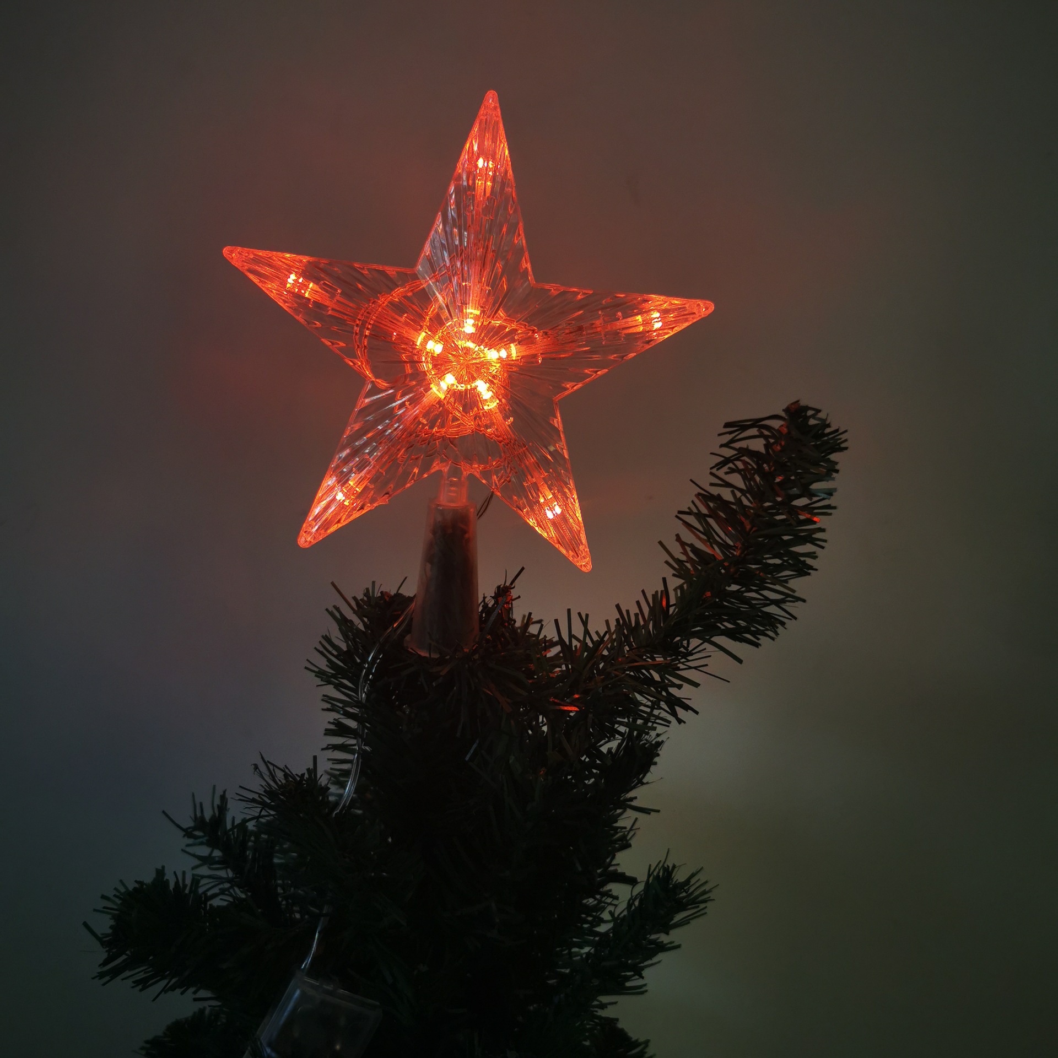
Query: Find the true width of the clear plastic star near (462, 355). Measure in mm. No need to be exact.
Result: 134 millimeters
Query: Depth estimate for the clear plastic star near (462, 355), please. Measure in mm. No need to be exact.
Result: 292 millimeters
